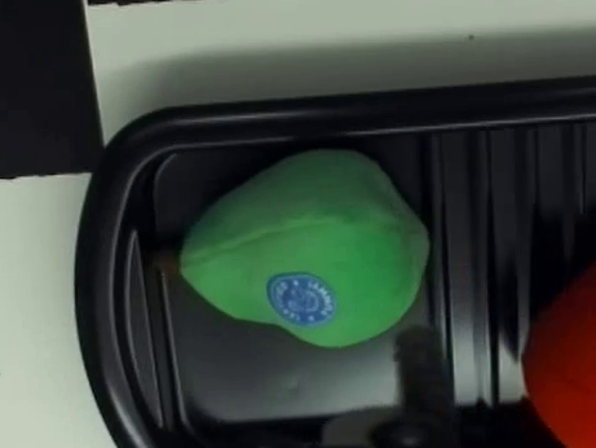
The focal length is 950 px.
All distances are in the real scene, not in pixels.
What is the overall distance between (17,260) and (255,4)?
0.426 feet

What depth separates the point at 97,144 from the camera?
0.352 meters

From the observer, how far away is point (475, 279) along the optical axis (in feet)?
1.155

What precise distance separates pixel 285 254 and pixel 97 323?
0.080 m

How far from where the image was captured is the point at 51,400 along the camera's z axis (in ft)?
1.228

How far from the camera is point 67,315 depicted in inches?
14.43

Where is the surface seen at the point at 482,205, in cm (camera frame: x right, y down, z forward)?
(6.8, -0.7, 34.4)

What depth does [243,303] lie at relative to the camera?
1.022 ft

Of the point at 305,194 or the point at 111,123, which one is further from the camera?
the point at 111,123

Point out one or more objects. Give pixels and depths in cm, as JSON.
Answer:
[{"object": "green fruit", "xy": [321, 241], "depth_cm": 29.0}, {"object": "tray", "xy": [438, 108], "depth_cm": 31.5}]

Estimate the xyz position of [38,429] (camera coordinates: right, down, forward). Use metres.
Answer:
(-0.101, 0.081, 0.377)

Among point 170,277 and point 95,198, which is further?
point 170,277

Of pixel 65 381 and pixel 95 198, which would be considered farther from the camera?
pixel 65 381

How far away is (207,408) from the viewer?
1.221ft

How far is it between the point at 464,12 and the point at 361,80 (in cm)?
4.4

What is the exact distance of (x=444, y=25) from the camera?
33.8 cm

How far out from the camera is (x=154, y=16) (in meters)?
0.342

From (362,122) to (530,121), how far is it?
56 millimetres
